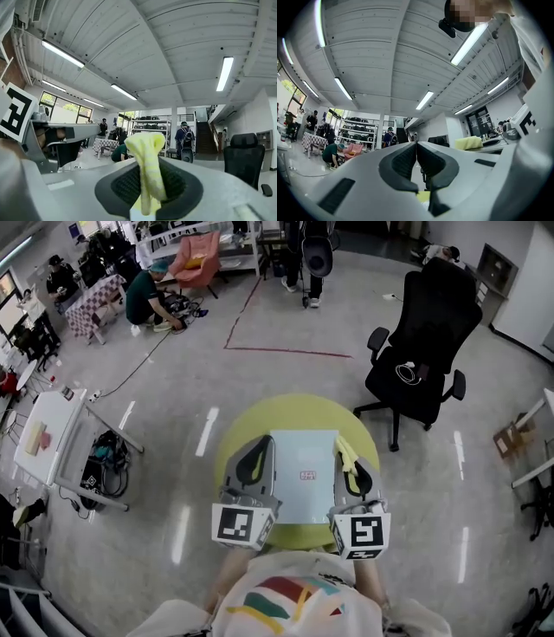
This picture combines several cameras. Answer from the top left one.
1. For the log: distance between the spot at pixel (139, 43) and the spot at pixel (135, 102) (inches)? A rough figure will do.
121
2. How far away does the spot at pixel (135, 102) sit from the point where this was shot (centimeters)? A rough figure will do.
443
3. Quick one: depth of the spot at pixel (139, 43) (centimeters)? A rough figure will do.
151
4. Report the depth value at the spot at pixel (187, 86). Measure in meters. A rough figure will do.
2.50
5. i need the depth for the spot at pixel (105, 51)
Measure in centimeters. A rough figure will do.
178
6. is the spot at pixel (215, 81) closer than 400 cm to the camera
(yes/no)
Yes
